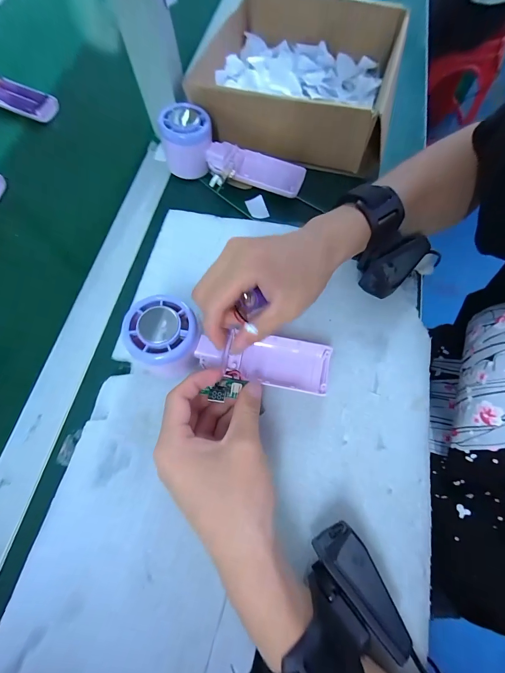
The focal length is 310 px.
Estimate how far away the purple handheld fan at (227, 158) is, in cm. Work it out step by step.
Opposite edges: (158, 117), (295, 197)
Real size ~ 17.6 cm
Size in pixels = sqrt((295 - 158)**2 + (197 - 117)**2) = 159 px
Distance = focal length * real size / size in pixels = 310 * 17.6 / 159 = 34.3 cm
